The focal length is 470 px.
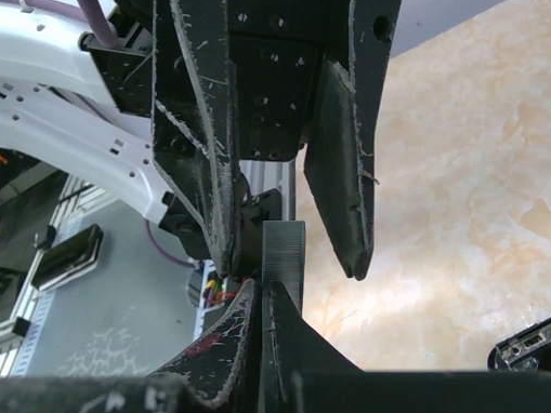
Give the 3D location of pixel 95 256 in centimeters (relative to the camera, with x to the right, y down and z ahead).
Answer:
(-29.9, 8.4, 77.6)

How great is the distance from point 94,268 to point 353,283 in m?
0.489

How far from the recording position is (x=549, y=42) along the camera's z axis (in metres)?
0.502

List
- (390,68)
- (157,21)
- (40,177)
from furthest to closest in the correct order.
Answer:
(40,177)
(390,68)
(157,21)

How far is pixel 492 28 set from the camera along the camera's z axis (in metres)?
0.566

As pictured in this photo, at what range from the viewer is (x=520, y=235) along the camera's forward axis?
1.292ft

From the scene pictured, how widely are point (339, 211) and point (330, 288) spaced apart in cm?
34.0

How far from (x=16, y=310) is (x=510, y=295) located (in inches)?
31.01

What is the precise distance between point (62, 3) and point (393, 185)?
1.152 ft

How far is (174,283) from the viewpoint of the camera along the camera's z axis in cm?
62.5

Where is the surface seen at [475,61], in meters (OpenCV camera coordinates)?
(0.234, -0.170, 0.549)

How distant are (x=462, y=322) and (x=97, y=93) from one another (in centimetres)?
32.9

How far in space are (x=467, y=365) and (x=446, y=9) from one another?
1.567 feet

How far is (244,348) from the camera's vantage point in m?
0.089

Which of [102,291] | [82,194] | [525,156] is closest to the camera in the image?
[525,156]

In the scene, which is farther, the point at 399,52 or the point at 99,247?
the point at 99,247

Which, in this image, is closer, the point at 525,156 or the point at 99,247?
the point at 525,156

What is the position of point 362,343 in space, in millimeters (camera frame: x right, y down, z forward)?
(79, 124, 419)

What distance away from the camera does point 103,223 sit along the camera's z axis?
0.848 metres

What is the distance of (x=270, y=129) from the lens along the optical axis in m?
0.194

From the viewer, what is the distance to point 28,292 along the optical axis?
831 millimetres

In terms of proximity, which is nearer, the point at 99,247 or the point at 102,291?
the point at 102,291

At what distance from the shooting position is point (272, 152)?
20.1cm
